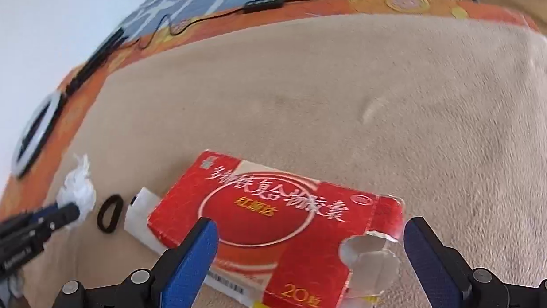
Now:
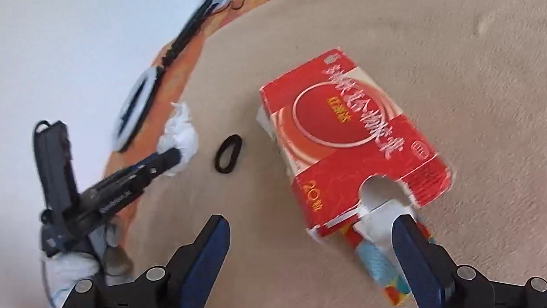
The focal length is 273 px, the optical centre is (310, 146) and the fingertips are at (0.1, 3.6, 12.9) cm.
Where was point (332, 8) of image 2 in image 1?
[225, 71]
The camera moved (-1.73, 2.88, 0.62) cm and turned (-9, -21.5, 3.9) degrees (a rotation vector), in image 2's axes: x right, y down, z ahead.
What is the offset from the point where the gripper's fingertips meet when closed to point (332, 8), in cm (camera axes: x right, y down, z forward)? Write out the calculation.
Match in image 1: (225, 71)
Lens distortion: too large to triangulate
Depth: about 27.0 cm
Right of the camera: about 2.4 cm
Down from the camera: about -15.1 cm
From the fingertips = (right, down, depth) - fingertips = (2.4, -15.1, 27.0) - (0.1, 3.6, 12.9) = (2.3, -18.7, 14.1) cm
Between the fingers? no
